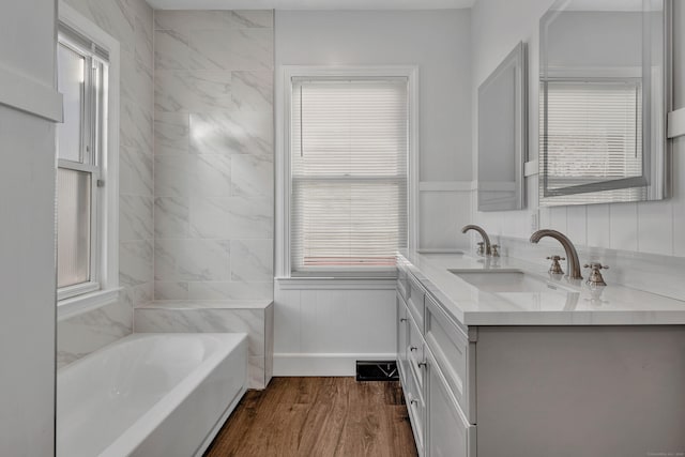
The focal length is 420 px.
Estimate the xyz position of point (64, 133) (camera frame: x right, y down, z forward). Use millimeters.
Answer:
(-1480, -507, 2244)

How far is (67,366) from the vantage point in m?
2.14

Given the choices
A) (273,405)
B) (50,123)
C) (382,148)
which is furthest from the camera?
(382,148)

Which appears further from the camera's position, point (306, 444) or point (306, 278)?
point (306, 278)

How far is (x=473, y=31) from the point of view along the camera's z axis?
290cm

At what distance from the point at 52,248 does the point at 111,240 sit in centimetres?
217

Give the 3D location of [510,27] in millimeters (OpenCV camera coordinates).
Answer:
(893, -1073, 2246)

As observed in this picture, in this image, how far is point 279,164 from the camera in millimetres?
3004

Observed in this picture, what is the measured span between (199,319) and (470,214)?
1.99 m

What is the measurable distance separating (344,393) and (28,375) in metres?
2.33

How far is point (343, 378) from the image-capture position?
9.66 ft

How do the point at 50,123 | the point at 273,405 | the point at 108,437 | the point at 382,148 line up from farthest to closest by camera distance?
the point at 382,148 > the point at 273,405 > the point at 108,437 > the point at 50,123

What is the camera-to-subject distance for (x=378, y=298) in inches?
119

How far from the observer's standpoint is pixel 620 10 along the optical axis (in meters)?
1.31

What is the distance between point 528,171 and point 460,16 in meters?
1.56

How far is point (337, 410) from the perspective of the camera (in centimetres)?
245

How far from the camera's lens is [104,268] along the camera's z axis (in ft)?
8.31

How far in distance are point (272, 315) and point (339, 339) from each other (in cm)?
51

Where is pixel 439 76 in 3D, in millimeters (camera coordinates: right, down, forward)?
(685, -1075, 2979)

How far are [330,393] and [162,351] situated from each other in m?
1.08

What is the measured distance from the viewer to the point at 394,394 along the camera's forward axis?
105 inches

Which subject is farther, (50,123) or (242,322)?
(242,322)

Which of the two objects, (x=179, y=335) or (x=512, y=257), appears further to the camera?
(x=179, y=335)
